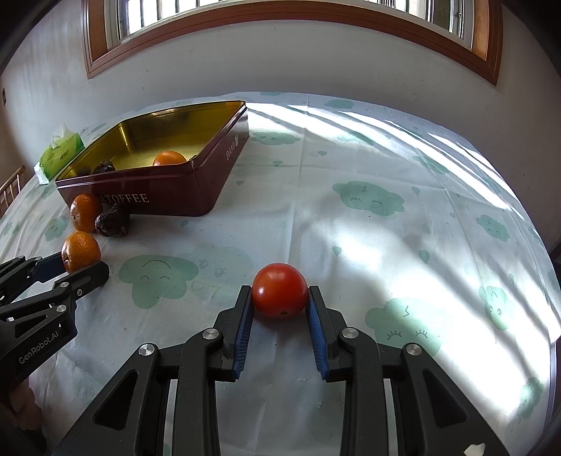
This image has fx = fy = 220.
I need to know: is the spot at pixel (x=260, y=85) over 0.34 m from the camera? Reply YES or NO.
YES
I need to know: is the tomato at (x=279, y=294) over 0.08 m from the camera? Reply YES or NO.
YES
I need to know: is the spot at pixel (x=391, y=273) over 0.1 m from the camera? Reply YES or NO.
YES
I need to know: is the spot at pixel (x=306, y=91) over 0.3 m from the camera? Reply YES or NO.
YES
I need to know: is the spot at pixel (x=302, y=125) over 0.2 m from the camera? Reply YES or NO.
YES
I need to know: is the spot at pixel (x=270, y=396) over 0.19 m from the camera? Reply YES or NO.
NO
